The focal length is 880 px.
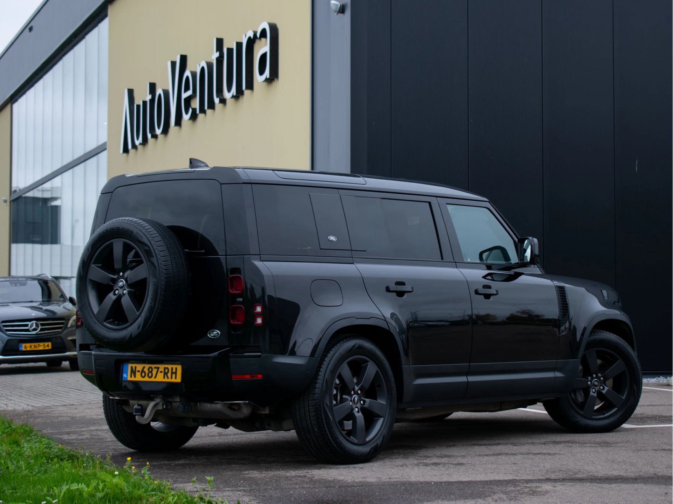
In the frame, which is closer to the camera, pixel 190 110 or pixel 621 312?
pixel 621 312

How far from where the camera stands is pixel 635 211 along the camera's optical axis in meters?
13.0

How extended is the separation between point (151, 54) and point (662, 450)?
1722 cm

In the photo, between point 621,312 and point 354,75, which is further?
point 354,75

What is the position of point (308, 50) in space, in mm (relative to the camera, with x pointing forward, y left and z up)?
(13125, 415, 3010)

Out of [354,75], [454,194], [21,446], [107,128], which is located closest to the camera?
[21,446]

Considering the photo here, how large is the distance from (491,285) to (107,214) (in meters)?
2.94

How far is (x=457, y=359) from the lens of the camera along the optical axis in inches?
256

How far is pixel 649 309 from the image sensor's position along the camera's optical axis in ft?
42.3

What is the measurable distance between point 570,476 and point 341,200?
2372mm

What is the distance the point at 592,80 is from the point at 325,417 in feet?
30.2

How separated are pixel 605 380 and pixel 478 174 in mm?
5431

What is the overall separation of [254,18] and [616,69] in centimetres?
611

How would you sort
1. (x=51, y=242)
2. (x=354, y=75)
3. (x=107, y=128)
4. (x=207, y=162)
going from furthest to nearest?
(x=51, y=242) > (x=107, y=128) > (x=207, y=162) > (x=354, y=75)

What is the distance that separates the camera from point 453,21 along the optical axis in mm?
12516

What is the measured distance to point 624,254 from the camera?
42.4 ft

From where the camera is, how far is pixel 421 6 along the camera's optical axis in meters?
12.3

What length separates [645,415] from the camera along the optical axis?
8.81 m

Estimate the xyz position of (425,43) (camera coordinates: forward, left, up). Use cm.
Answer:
(1236, -125, 293)

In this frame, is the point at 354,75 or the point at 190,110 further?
the point at 190,110

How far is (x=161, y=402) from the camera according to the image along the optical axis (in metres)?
5.72

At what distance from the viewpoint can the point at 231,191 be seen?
223 inches

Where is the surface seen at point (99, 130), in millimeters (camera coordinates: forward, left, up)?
(26141, 7052, 3622)
